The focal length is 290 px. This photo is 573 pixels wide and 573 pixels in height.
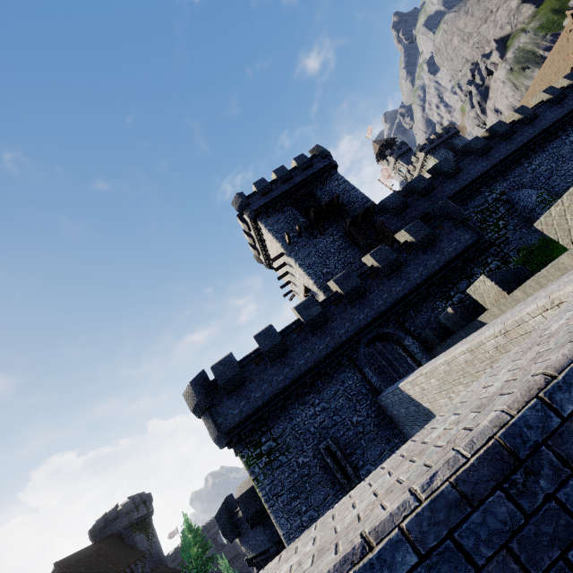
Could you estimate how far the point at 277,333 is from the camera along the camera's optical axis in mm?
16922

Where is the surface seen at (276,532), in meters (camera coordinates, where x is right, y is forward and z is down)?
(-0.60, 16.69, 14.31)

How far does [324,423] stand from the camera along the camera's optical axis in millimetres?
15445

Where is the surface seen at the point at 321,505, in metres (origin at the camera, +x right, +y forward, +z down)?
(1.72, 13.90, 10.62)

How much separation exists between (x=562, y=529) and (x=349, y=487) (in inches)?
616

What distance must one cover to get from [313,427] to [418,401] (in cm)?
761

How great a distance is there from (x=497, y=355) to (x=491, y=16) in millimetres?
117283

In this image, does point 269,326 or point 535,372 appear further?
point 269,326

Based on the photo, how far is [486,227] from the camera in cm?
2256

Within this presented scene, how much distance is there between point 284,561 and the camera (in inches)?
66.4

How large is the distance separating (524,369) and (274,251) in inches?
1129

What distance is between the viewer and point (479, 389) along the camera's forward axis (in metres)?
1.95

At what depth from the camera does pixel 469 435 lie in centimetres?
135

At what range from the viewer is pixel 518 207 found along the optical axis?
2280cm

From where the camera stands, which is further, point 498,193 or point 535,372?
point 498,193

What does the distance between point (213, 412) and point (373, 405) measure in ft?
28.9

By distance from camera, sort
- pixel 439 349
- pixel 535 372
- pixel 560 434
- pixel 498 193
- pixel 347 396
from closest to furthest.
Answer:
pixel 560 434, pixel 535 372, pixel 439 349, pixel 347 396, pixel 498 193

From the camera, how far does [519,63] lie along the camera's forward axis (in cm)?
7000

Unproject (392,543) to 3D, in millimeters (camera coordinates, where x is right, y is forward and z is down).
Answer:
(423, 1144, 1024)

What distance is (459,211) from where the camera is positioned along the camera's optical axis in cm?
1903

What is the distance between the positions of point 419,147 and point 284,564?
258ft

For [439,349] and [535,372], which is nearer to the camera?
[535,372]

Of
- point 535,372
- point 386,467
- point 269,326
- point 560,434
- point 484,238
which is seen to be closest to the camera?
point 560,434
